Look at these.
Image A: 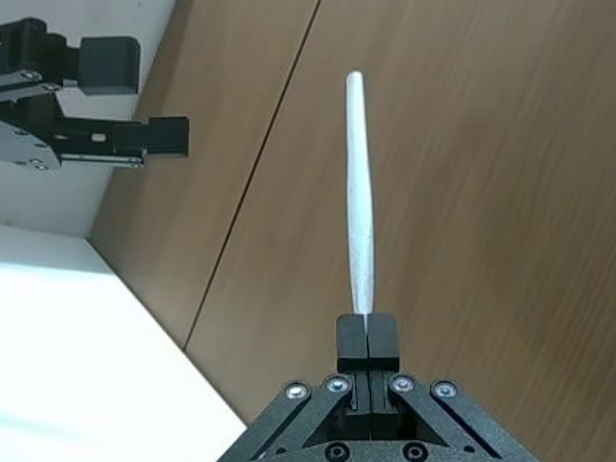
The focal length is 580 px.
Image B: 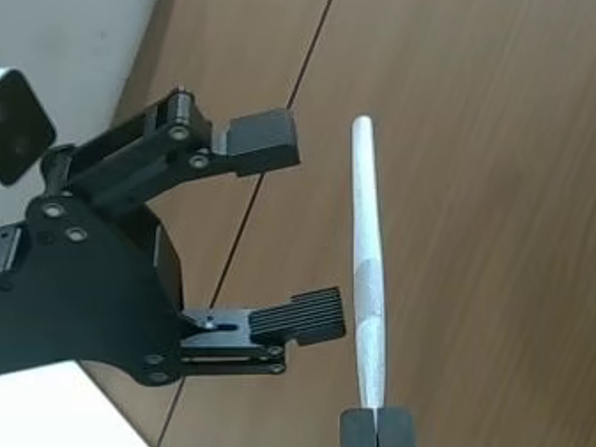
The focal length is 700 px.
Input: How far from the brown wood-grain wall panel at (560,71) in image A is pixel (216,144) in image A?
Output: Approximately 18.0 inches.
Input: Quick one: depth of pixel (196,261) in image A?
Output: Approximately 29.7 inches.
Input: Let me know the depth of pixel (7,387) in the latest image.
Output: Approximately 29.1 inches.
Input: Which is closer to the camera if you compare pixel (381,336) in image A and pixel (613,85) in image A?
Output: Pixel (381,336) in image A.
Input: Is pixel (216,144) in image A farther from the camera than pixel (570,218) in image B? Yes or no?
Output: Yes.
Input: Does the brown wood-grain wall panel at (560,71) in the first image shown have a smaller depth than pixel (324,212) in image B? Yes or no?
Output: Yes.
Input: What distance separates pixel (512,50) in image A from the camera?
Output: Approximately 18.0 inches.
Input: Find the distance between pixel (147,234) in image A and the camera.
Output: Approximately 34.0 inches.
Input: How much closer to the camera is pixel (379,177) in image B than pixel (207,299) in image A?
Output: 6.1 inches.
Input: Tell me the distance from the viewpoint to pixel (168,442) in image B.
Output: Approximately 28.1 inches.
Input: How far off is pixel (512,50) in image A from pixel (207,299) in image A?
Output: Approximately 18.1 inches.
